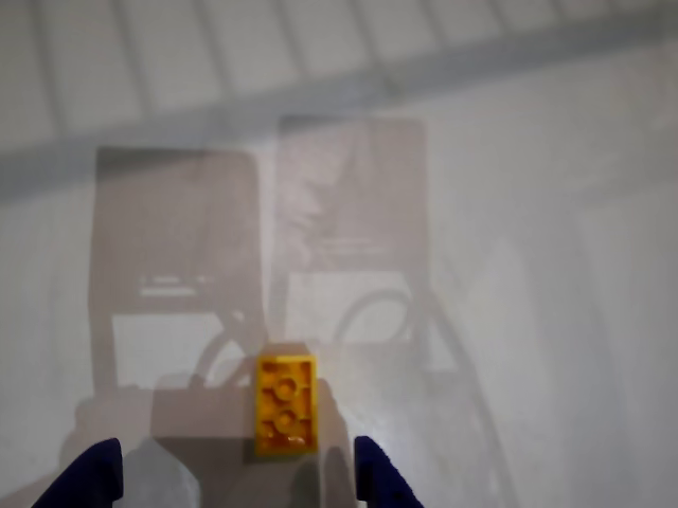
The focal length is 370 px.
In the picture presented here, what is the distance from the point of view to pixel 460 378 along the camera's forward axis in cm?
14.9

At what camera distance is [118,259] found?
0.145m

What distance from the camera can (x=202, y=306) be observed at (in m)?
0.144

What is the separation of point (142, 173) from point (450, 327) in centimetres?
14.2

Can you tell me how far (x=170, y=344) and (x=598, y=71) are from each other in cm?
23.8

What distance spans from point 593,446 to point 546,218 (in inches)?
3.82

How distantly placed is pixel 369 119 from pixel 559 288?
0.370 ft

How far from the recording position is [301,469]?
13.7cm

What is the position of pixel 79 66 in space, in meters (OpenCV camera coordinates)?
(-0.111, -0.083, 0.157)

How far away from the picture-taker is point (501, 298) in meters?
0.157

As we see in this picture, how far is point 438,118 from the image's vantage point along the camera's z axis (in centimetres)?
17.1

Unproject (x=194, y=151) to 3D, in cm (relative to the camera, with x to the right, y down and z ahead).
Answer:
(-6.0, -4.5, 15.6)

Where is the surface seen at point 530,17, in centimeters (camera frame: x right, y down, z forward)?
(9.9, -12.4, 18.7)

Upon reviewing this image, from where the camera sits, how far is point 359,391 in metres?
0.144

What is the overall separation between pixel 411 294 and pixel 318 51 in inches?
4.67

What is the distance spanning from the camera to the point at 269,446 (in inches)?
5.02

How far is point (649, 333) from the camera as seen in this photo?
0.161 metres

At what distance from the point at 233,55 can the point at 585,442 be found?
0.223 m
